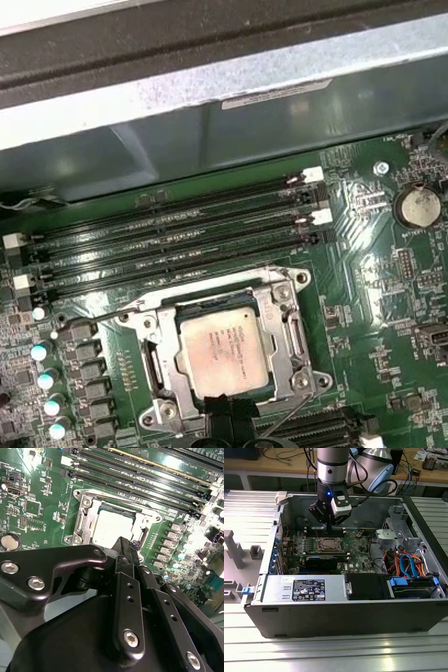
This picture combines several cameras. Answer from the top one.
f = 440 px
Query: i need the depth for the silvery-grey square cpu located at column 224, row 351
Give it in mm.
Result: Close to 218 mm.
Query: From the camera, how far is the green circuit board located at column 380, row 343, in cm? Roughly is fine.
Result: 23 cm.
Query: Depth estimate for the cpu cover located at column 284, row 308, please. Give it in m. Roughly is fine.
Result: Approximately 0.22 m.
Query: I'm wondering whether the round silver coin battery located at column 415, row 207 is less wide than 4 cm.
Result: Yes
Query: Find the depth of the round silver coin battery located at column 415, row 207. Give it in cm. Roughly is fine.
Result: Maybe 22 cm.
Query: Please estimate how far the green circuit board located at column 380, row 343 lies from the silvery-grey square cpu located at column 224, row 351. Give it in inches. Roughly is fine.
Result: That's roughly 3 in.
